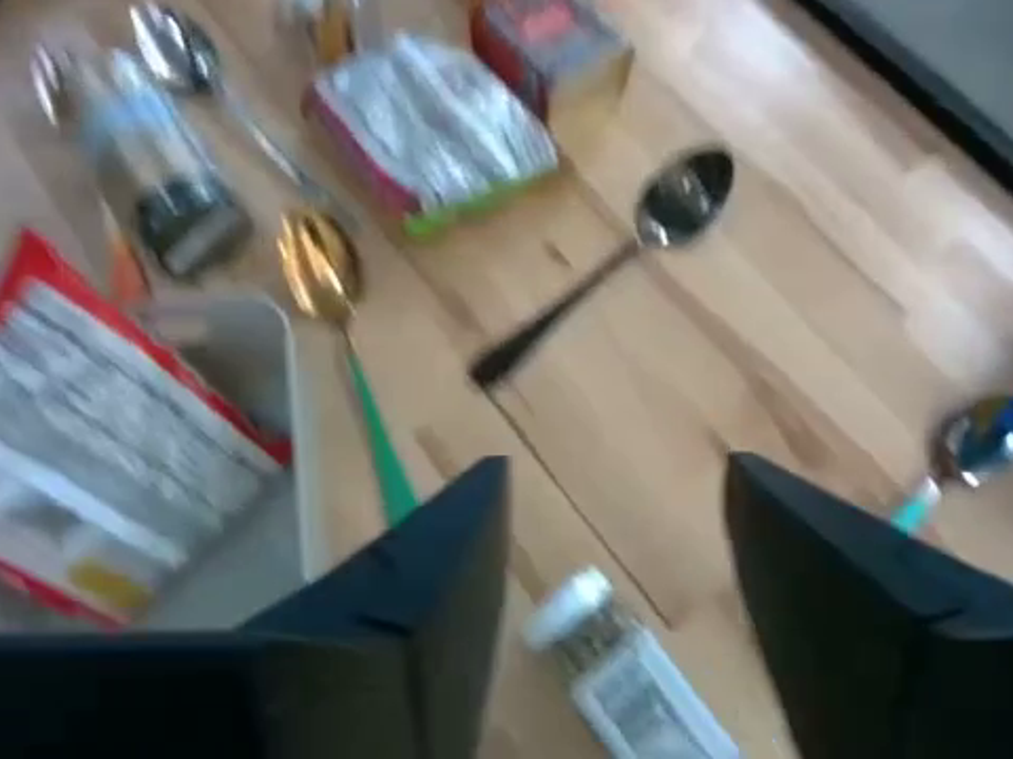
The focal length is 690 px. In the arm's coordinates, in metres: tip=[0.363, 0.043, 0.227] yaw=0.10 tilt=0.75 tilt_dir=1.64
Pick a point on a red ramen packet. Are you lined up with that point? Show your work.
Red ramen packet: pixel (85, 464)
Going straight down, the gripper lands at: (578, 599)
Offset right in the image ≈ -0.193 m
Offset up in the image ≈ 0.044 m
Image right, in the arm's axes = (cos(yaw), sin(yaw)) = (cos(0.10), sin(0.10)) = (0.995, 0.100)
Image up, in the arm's axes = (-sin(yaw), cos(yaw)) = (-0.100, 0.995)
Move = offset right × image right + offset up × image up = -0.193 × (0.995, 0.100) + 0.044 × (-0.100, 0.995) = (-0.196, 0.024) m
New position = tip + move = (0.363, 0.043) + (-0.196, 0.024) = (0.167, 0.067) m
Distance to move = √((-0.196)² + 0.024²) = 0.197 m
Lined up (within 0.02 m)? 0.197 ≥ 0.02, so no
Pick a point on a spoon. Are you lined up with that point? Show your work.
Spoon: pixel (684, 197)
Going straight down, the gripper lands at: (578, 599)
Offset right in the image ≈ 0.064 m
Offset up in the image ≈ 0.224 m
Image right, in the arm's axes = (cos(yaw), sin(yaw)) = (cos(0.10), sin(0.10)) = (0.995, 0.100)
Image up, in the arm's axes = (-sin(yaw), cos(yaw)) = (-0.100, 0.995)
Move = offset right × image right + offset up × image up = 0.064 × (0.995, 0.100) + 0.224 × (-0.100, 0.995) = (0.041, 0.229) m
New position = tip + move = (0.363, 0.043) + (0.041, 0.229) = (0.404, 0.272) m
Distance to move = √(0.041² + 0.229²) = 0.233 m
Lined up (within 0.02 m)? 0.233 ≥ 0.02, so no
